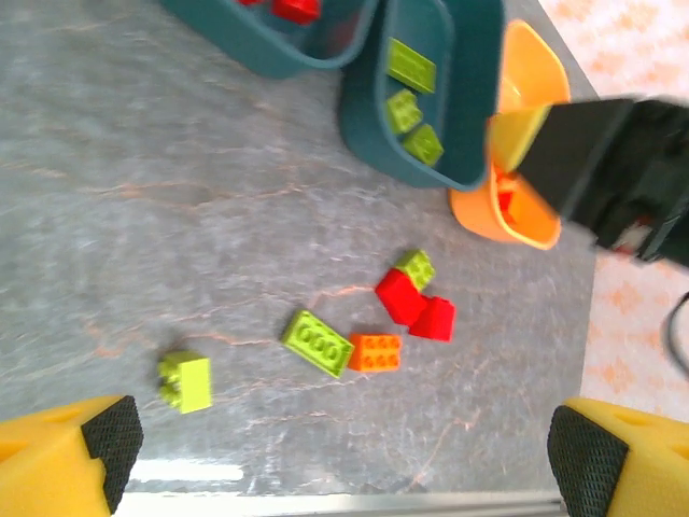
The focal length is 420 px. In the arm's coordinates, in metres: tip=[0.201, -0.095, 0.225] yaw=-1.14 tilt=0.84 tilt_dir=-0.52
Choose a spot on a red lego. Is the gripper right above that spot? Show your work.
Red lego: pixel (401, 298)
Spot straight below the gripper: (108, 318)
Offset right in the picture: about 0.249 m
Offset up in the picture: about -0.005 m (measured parallel to the ground, though from here the point appears above the landing spot)
Picture right, in the arm's axes = (cos(yaw), sin(yaw)) = (cos(-1.14), sin(-1.14)) = (0.418, -0.909)
Picture up, in the arm's axes = (-sin(yaw), cos(yaw)) = (0.909, 0.418)
Move = offset right * picture right + offset up * picture up = 0.249 * (0.418, -0.909) + (-0.005) * (0.909, 0.418) = (0.100, -0.228) m
Goal = tip + move = (0.201, -0.095) + (0.100, -0.228) = (0.301, -0.323) m
Length of the move = sqrt(0.100^2 + (-0.228)^2) = 0.249 m
Lined up (within 0.02 m)? 0.249 >= 0.02, so no
